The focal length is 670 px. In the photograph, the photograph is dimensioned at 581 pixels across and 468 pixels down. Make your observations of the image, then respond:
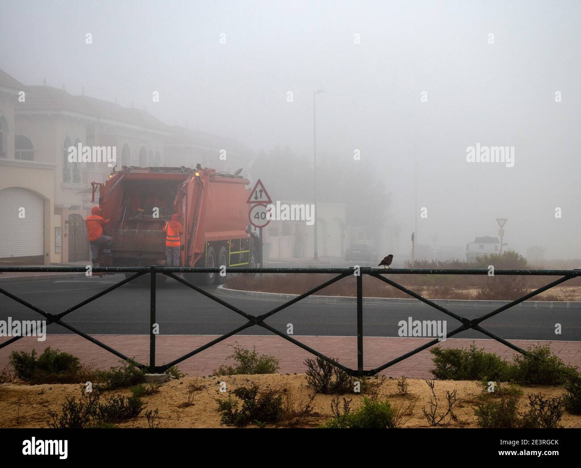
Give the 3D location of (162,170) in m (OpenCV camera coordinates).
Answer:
(-4.21, -2.07, 21.98)

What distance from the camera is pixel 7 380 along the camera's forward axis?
262 inches

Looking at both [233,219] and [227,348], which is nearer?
[227,348]

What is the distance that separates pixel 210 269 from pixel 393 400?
1941 millimetres

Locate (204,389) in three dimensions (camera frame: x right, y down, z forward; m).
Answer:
(-0.79, 1.42, 6.13)

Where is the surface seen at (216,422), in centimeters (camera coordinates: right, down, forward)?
(-58, 146, 519)

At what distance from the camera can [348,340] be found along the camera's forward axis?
1045cm

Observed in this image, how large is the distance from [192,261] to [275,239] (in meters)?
38.2

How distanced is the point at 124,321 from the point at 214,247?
10.7m

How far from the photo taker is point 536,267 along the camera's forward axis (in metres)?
34.3

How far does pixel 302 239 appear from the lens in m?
66.4

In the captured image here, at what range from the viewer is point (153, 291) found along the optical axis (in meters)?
6.36

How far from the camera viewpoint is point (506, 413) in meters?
4.81

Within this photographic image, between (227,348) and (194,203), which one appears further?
(194,203)

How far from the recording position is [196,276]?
23406 mm

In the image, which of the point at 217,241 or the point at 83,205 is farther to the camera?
the point at 83,205

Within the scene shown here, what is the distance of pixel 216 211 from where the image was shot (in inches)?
914

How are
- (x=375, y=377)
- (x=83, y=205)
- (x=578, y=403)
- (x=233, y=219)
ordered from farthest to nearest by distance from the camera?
(x=83, y=205) > (x=233, y=219) > (x=375, y=377) > (x=578, y=403)

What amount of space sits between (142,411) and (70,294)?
1475 centimetres

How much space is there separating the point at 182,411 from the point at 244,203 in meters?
21.5

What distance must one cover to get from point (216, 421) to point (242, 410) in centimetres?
23

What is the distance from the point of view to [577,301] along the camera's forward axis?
17.2 metres

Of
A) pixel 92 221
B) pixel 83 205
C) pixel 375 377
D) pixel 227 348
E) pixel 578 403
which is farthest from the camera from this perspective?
pixel 83 205
